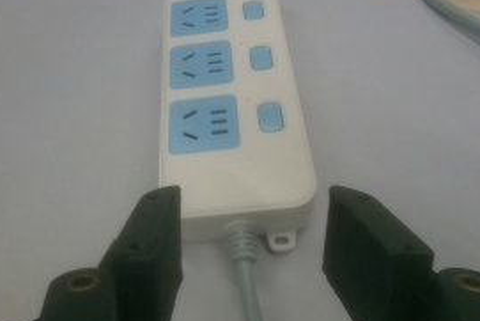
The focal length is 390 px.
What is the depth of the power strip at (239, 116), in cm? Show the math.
Physical size ≈ 7.0 cm
Edge pixels: (162, 116), (301, 116)
Apparent size = 301 − 162 = 139 px
Distance = focal length × physical size / apparent size = 390 × 7.0 / 139 = 19.6 cm
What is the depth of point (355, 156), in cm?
20.9
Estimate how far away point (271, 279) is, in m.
0.180
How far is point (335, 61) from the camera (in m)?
0.246
